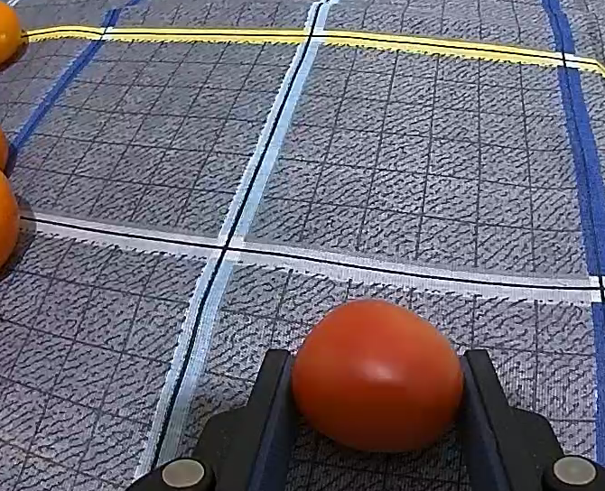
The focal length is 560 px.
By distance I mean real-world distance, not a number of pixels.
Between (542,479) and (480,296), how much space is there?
7.0 cm

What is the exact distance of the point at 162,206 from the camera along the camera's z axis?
0.17 metres

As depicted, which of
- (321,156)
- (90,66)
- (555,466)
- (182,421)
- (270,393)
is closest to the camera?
(555,466)

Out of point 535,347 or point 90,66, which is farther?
point 90,66

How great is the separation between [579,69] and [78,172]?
19.4 centimetres

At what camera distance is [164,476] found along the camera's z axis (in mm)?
78

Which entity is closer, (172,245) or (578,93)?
(172,245)

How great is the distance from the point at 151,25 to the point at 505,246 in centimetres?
19.1

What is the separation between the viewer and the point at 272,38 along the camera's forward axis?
0.22m

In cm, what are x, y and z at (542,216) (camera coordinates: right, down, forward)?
(7.0, -0.8, 15.1)

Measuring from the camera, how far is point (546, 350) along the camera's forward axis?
0.413 feet

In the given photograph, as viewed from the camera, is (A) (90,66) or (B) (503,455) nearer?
(B) (503,455)

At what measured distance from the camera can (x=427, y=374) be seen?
10.0 centimetres

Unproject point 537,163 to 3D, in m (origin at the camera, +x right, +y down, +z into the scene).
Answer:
(0.075, -0.026, 0.164)

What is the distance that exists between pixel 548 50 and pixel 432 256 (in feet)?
0.39

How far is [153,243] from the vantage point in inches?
6.35

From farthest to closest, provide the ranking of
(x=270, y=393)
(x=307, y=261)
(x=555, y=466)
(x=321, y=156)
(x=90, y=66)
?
(x=90, y=66)
(x=321, y=156)
(x=307, y=261)
(x=270, y=393)
(x=555, y=466)

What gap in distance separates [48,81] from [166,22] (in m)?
0.06

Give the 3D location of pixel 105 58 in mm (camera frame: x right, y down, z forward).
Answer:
(-91, -83, 229)

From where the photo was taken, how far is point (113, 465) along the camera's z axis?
121mm

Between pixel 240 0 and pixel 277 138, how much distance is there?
0.11 m

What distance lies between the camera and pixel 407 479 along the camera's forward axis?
113 mm

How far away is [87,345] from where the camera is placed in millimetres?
142
